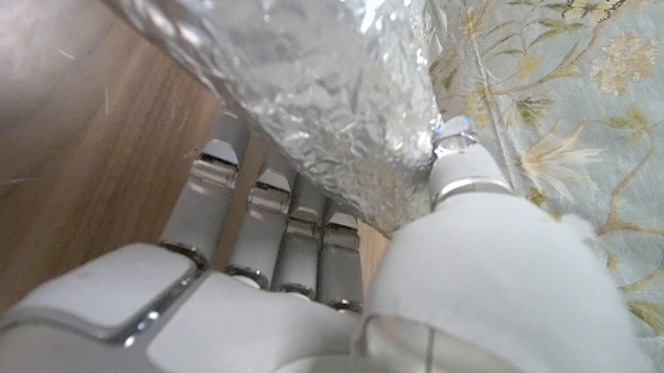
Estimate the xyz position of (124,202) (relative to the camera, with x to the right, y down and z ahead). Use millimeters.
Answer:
(-109, 8, 161)

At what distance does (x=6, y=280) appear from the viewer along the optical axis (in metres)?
0.114

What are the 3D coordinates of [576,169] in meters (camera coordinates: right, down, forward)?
(0.355, -0.020, 0.478)

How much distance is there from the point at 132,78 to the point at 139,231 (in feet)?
0.277

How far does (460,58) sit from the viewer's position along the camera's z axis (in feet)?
2.337

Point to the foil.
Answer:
(298, 54)

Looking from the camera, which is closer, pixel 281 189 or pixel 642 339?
pixel 281 189

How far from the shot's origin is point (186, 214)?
9.9 cm

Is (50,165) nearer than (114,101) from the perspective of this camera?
Yes

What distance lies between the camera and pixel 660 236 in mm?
398

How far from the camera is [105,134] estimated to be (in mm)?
163

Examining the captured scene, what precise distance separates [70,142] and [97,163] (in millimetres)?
13

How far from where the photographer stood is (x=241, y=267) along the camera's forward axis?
99 mm

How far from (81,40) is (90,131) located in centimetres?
4.7

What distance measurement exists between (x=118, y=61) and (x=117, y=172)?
62 millimetres

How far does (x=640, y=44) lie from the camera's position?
0.493m

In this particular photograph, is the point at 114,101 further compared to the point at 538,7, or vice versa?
the point at 538,7

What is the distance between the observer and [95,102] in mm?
163
